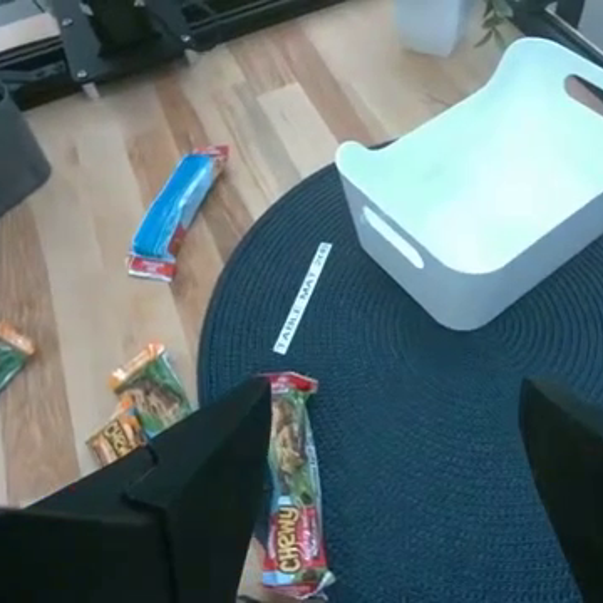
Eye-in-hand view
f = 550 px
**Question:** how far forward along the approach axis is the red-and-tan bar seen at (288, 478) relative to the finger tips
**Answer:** about 15.8 centimetres

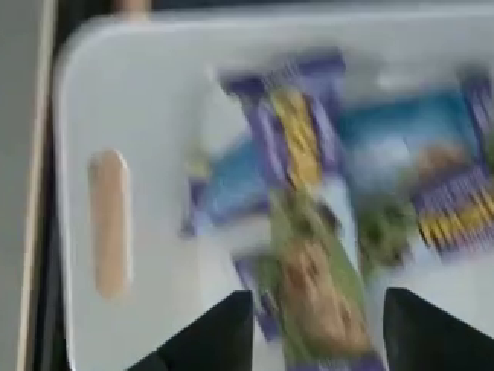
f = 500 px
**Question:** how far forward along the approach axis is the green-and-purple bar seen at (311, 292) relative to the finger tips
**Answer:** about 7.5 centimetres

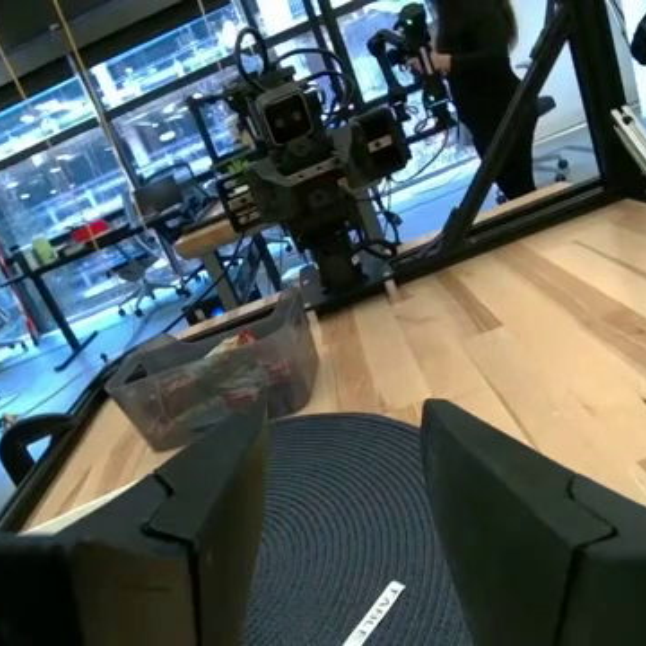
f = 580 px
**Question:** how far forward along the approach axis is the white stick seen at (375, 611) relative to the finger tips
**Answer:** about 14.0 centimetres

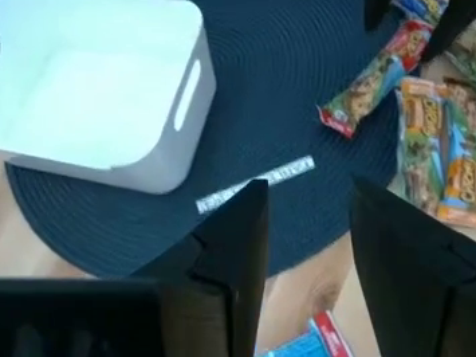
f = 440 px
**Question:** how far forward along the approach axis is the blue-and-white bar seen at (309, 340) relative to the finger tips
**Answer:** about 11.6 centimetres

